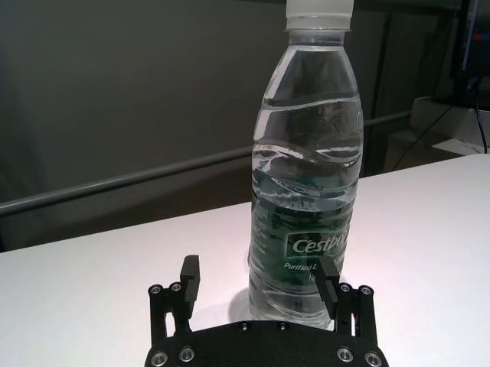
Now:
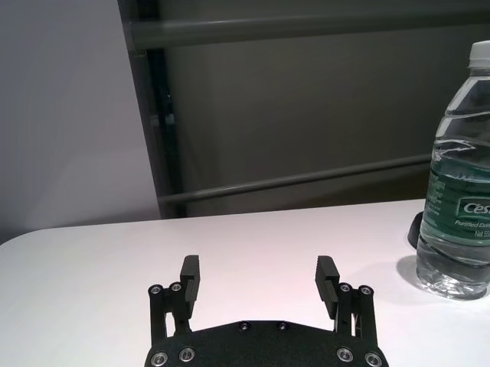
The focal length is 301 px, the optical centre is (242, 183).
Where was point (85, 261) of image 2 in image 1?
out of view
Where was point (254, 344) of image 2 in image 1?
on the gripper
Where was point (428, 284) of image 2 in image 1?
hidden
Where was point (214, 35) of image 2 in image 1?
out of view
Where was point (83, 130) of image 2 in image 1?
out of view
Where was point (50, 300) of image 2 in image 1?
out of view
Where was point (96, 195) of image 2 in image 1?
out of view
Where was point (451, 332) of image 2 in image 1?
out of view
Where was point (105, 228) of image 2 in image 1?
out of view
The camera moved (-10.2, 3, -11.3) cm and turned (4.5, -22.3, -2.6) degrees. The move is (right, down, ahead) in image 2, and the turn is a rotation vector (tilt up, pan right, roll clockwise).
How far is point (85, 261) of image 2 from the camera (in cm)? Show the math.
Match in image 1: out of view, so can't triangulate
Estimated depth: about 45.3 cm
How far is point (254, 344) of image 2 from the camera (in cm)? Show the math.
Match in image 1: it moves with the camera, so can't triangulate
Estimated depth: about 10.0 cm
